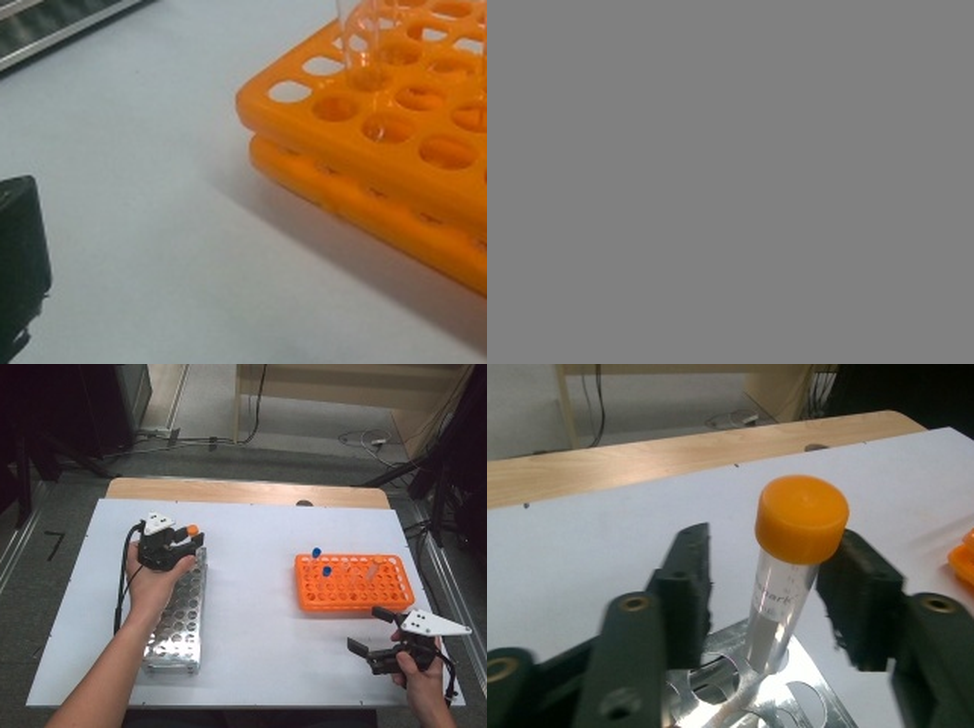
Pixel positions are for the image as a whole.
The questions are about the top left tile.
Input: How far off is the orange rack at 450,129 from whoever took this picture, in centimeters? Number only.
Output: 16.4
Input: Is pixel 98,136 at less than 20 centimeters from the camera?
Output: no
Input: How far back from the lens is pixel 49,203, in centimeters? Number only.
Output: 23.9
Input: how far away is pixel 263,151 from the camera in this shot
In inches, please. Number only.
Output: 8.1
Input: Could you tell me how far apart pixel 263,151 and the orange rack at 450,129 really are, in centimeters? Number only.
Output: 7.5
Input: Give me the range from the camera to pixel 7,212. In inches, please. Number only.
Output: 2.9
